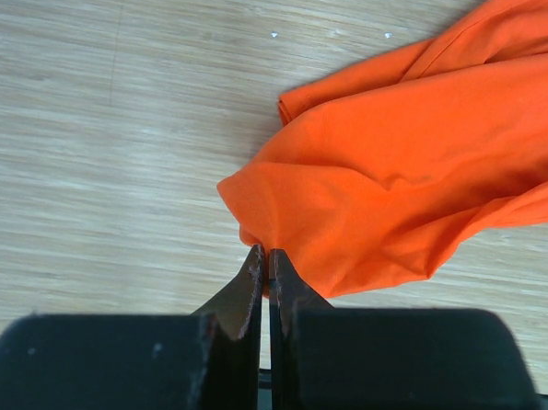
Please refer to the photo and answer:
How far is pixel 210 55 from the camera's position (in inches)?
10.20

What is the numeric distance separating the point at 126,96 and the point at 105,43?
0.038 metres

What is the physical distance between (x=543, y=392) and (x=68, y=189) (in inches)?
19.88

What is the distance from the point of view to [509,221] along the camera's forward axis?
0.291m

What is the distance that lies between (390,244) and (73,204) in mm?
258

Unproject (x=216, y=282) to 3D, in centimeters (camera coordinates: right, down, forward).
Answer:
(-5.0, 6.9, 31.9)

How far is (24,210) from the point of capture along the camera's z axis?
0.956 feet

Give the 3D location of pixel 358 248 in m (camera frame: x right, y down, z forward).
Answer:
(0.068, 0.035, 0.290)

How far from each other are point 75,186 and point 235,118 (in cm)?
13.8

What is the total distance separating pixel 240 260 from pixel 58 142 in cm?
17.0

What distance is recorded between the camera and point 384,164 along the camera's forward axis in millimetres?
277

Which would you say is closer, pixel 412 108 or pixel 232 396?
pixel 232 396

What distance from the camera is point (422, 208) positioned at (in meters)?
0.293

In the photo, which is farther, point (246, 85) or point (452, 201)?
point (452, 201)

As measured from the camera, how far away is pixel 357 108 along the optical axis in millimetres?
255

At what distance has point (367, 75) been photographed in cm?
26.2

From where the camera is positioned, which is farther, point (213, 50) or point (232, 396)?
point (213, 50)

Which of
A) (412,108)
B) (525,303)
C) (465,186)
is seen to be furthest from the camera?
(525,303)

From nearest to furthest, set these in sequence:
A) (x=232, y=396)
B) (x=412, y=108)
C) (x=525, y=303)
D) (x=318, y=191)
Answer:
(x=232, y=396)
(x=318, y=191)
(x=412, y=108)
(x=525, y=303)

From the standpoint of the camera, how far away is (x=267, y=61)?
261 millimetres

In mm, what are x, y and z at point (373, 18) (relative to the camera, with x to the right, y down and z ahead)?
(70, -132, 255)

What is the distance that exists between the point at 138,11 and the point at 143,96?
57 mm

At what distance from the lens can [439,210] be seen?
0.294 metres
